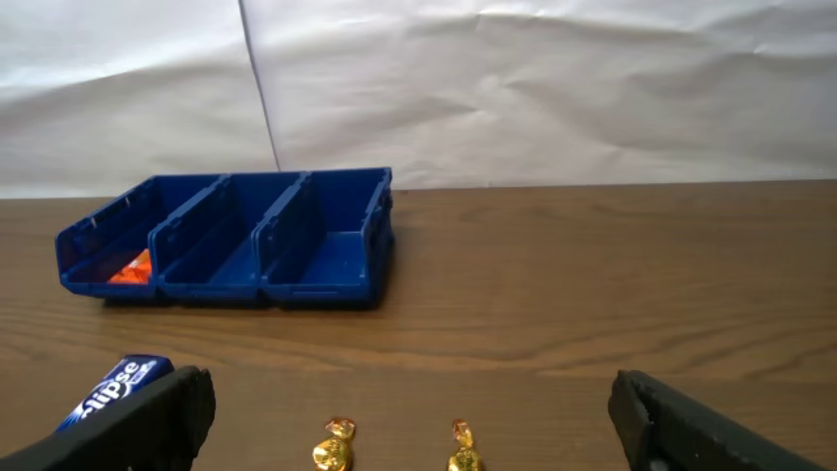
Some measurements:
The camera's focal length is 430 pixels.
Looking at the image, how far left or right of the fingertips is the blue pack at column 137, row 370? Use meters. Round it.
Around 0.21 meters to the left.
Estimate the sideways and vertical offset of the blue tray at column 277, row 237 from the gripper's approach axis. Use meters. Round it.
The in-plane displacement from the gripper axis to the blue tray at column 277, row 237 amounts to 0.13 meters to the left and 0.11 meters down.
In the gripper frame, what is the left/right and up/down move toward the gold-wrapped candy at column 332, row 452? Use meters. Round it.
The gripper should go 0.05 meters to the left and 0.17 meters down.
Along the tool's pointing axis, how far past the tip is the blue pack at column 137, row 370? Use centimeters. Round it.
15 centimeters along the approach axis.
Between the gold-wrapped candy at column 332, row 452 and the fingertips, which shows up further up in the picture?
The fingertips are further up in the picture.
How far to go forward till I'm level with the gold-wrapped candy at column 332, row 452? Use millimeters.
96 millimeters ahead.
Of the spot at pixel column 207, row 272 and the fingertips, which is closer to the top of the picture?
The spot at pixel column 207, row 272 is nearer the top of the picture than the fingertips.
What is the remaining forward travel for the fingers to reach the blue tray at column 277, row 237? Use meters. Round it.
The blue tray at column 277, row 237 is 0.28 meters ahead.
